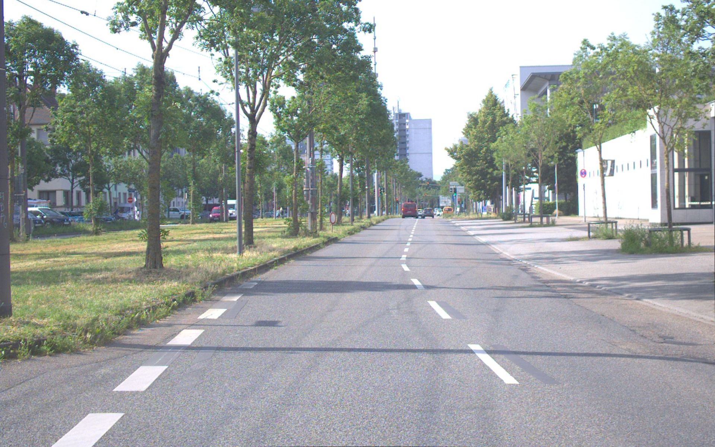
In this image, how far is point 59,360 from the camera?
12.3 metres

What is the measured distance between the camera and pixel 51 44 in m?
49.2

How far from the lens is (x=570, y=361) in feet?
43.3

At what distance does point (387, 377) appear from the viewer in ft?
38.0

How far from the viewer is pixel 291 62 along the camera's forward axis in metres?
35.2

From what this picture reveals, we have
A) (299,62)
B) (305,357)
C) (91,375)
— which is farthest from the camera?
(299,62)

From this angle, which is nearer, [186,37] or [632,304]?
[632,304]

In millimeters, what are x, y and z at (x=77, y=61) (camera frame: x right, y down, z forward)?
(-10980, -6183, 50426)

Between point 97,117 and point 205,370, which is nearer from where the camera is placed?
point 205,370

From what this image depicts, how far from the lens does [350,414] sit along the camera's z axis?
9529 mm

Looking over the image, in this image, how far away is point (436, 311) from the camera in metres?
18.9

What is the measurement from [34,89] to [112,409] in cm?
4294

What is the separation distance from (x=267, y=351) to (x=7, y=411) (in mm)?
4415

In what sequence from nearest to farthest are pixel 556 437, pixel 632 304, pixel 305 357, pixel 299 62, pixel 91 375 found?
pixel 556 437
pixel 91 375
pixel 305 357
pixel 632 304
pixel 299 62

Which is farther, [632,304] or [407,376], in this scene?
[632,304]

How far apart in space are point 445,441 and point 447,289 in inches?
611

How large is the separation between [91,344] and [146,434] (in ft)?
14.9

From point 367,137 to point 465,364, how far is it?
59.4m

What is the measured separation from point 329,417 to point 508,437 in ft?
4.73

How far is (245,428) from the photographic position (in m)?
9.06

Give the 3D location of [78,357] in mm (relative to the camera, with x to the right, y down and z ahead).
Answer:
(-2721, 1351, 12546)

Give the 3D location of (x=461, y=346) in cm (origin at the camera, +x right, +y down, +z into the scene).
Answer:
(119, 141, 1425)

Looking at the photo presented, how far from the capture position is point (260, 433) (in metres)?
8.83
